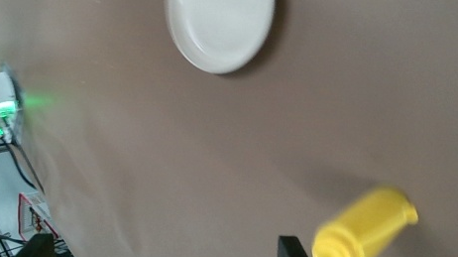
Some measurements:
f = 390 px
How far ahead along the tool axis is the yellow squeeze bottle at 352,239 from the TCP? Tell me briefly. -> 6.1 inches from the fingertips.
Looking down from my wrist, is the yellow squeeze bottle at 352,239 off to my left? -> no
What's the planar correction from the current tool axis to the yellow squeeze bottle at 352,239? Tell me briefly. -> Go 5.8 inches right and 2.9 inches down.
